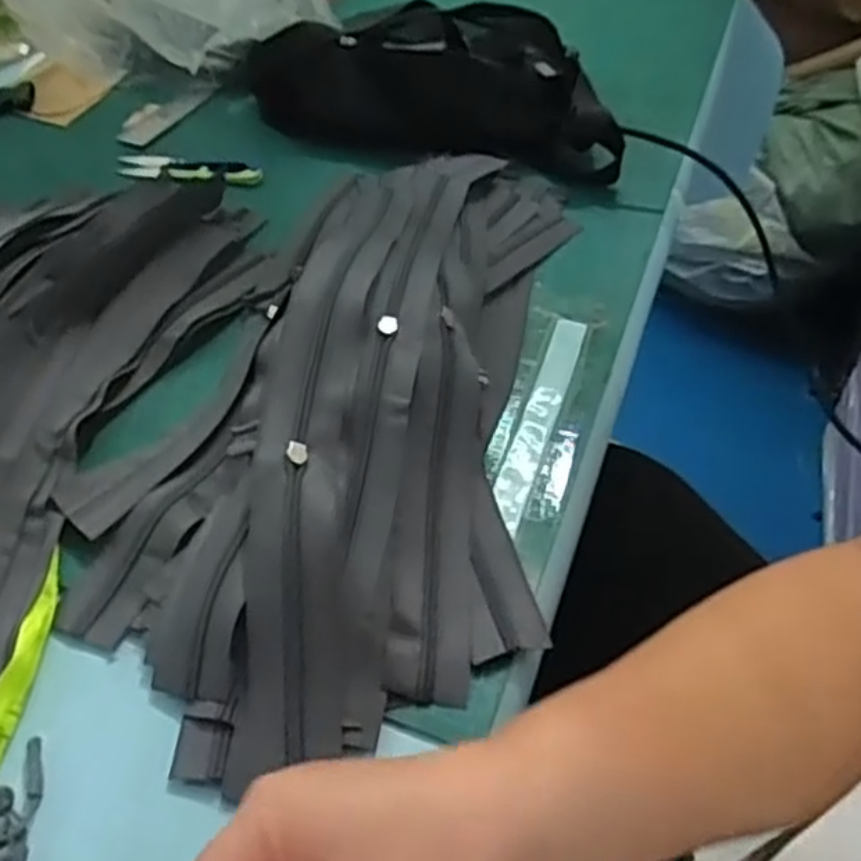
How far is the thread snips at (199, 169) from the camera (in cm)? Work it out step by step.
Edge pixels: (118, 164), (264, 176)
Actual size: about 11.6 cm
Size in the image = sqrt((264 - 118)^2 + (176 - 164)^2) = 146 px
Focal length: about 890 px
Distance = focal length * actual size / size in the image = 890 * 11.6 / 146 = 70.7 cm
